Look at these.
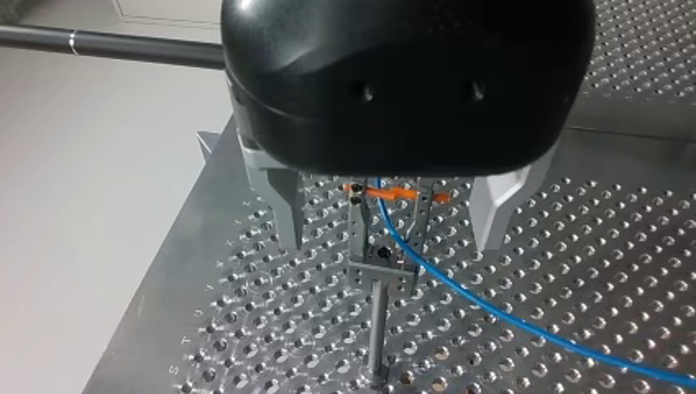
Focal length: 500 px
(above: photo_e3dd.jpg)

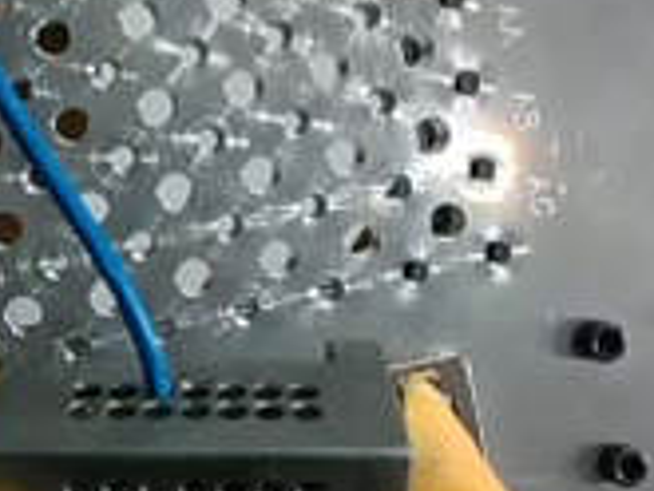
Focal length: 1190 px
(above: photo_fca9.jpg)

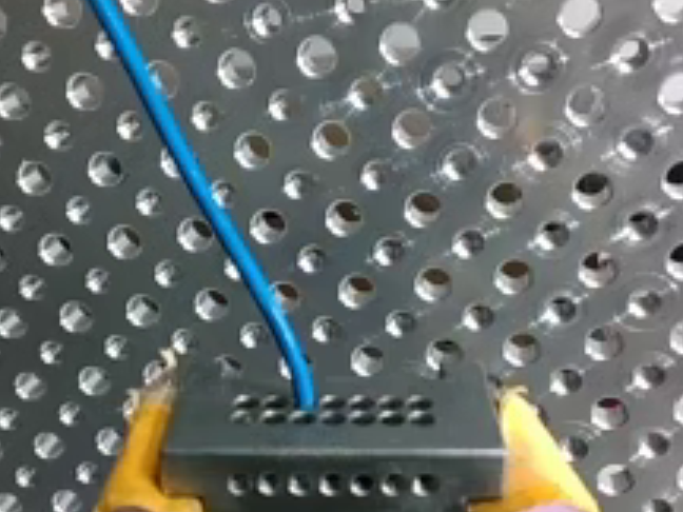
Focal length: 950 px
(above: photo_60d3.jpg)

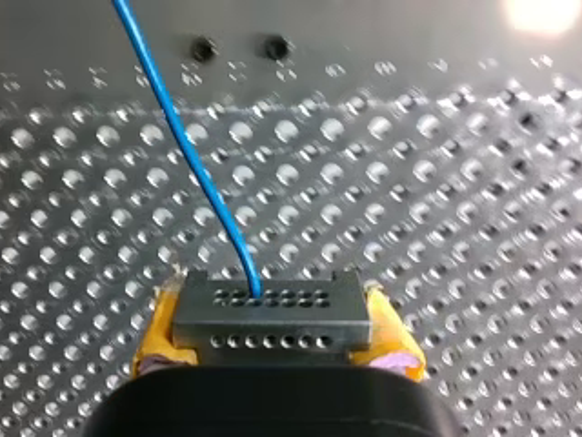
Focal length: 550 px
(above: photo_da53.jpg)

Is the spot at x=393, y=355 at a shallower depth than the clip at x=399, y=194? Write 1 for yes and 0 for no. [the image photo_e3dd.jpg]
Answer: 0
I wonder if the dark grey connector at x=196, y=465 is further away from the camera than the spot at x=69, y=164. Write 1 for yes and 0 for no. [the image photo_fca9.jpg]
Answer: 0
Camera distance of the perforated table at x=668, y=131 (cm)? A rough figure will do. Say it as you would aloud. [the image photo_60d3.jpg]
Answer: Twenty-two centimetres
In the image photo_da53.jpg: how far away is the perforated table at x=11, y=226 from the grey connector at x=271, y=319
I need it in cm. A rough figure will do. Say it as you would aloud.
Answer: Twenty centimetres
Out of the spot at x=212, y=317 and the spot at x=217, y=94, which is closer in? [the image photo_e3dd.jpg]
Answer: The spot at x=212, y=317
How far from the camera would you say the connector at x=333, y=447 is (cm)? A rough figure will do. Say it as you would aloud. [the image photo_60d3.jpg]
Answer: Twelve centimetres
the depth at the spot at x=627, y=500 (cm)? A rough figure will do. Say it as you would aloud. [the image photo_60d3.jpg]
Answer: Twenty-six centimetres
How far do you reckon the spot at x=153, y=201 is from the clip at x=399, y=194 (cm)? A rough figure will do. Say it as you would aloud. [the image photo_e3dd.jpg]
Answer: One hundred thirty-three centimetres
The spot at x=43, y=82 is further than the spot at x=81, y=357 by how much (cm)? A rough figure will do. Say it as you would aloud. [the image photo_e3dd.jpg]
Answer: Fifty-eight centimetres
